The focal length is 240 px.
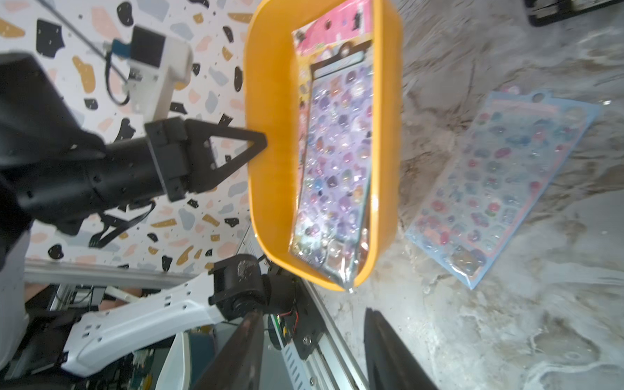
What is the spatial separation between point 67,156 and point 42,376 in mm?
297

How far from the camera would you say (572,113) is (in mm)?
216

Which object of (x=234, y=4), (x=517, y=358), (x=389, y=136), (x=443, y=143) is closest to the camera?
(x=389, y=136)

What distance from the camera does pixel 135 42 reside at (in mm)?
200

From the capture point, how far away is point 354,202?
19.7 centimetres

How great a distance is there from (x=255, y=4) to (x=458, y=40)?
42.7 cm

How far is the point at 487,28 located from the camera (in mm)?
301

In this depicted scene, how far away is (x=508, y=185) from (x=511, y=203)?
0.75 inches

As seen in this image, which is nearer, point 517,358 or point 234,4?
point 517,358

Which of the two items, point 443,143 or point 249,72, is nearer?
point 249,72

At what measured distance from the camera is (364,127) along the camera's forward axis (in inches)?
7.79

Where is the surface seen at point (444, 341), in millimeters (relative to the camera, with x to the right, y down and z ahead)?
(140, 144, 250)

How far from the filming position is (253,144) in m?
0.255

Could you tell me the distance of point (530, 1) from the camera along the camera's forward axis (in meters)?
0.230

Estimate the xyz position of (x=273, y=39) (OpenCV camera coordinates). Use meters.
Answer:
(-0.041, -0.154, 0.247)

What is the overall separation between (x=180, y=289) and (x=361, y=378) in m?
0.291

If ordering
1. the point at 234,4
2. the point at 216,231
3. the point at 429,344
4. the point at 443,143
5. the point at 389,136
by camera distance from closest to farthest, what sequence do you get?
the point at 389,136
the point at 429,344
the point at 443,143
the point at 234,4
the point at 216,231

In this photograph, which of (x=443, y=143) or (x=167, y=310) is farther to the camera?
(x=167, y=310)

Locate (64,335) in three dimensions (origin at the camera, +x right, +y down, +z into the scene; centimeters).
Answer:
(-33.9, 17.9, 32.9)

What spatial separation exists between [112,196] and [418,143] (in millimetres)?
359

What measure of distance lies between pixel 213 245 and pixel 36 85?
2.030ft

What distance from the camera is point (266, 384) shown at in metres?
0.457

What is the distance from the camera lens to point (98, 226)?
561 millimetres
